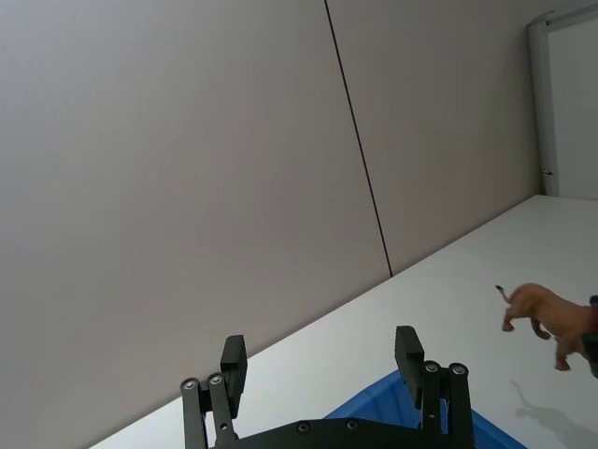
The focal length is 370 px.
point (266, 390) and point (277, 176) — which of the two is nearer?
point (266, 390)

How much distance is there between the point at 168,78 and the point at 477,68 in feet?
1.82

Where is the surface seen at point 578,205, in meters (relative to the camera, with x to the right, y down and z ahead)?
(0.542, -0.027, 0.710)

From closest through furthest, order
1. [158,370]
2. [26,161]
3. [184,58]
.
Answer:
1. [26,161]
2. [184,58]
3. [158,370]

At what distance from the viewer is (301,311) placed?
0.60 metres

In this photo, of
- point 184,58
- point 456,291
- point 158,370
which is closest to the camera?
point 184,58

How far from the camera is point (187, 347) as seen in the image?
52.4 centimetres

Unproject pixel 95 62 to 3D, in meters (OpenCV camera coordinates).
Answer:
(-0.239, -0.183, 0.426)

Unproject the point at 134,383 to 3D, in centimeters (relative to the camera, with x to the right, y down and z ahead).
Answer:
(-22.6, 22.4, 49.7)

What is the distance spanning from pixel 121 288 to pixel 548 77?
82.6 centimetres

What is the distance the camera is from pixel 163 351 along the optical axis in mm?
510

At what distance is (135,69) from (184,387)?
0.41 m

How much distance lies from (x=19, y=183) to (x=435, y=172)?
63.3 centimetres

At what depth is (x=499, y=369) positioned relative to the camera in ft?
1.36

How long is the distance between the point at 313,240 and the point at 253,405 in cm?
25.2

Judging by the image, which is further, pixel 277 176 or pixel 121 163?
pixel 277 176

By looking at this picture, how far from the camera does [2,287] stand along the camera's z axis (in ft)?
1.36

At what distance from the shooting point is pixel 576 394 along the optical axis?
360 millimetres

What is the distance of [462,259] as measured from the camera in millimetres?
656

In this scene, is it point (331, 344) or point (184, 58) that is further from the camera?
point (331, 344)

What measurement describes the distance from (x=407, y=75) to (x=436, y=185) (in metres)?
0.21

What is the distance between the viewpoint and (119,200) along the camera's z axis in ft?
1.50

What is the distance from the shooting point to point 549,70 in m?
0.69
